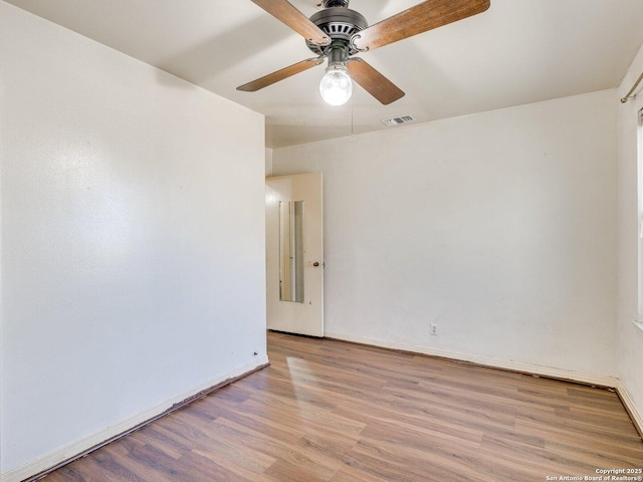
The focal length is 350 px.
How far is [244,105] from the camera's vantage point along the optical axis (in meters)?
3.20

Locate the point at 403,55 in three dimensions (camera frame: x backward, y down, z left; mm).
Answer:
(-2279, -1223, -540)

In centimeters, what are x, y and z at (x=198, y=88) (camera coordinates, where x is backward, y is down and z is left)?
(-279, -123, 100)

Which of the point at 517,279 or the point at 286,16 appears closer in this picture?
the point at 286,16

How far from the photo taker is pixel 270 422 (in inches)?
94.0

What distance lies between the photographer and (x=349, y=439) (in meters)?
2.19

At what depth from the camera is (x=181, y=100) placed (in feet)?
8.75

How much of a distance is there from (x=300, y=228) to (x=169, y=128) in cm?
218

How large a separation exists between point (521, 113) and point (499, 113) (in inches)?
7.3

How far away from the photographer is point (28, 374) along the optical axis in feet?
6.16

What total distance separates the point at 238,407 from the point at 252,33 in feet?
8.38

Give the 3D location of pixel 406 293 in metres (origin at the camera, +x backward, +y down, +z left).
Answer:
(-3.81, 0.58, -0.94)

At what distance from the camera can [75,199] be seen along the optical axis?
2086 millimetres

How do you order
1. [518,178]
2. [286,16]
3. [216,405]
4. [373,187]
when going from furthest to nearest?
[373,187]
[518,178]
[216,405]
[286,16]

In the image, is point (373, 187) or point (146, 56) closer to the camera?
point (146, 56)

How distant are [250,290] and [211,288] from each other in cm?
47

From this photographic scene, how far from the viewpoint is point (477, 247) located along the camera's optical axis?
340 centimetres

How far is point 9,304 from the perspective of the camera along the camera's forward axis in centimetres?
182

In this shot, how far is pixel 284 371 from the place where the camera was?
329cm

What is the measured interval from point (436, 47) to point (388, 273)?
2362 millimetres

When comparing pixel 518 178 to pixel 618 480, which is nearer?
pixel 618 480

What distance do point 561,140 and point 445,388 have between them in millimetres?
2371

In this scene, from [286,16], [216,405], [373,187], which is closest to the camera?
[286,16]
